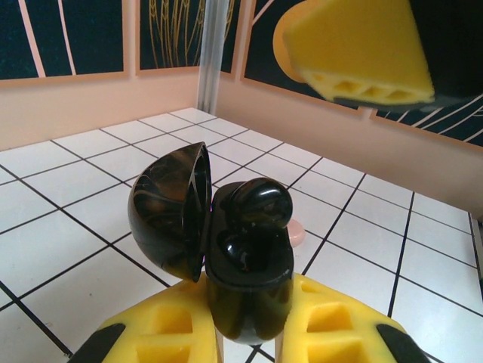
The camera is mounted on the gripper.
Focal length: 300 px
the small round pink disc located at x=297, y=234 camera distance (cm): 39
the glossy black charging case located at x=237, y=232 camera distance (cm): 7
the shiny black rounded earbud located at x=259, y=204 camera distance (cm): 7
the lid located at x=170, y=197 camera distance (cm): 6
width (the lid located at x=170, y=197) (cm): 2
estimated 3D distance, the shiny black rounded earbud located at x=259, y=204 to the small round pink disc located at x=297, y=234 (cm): 34
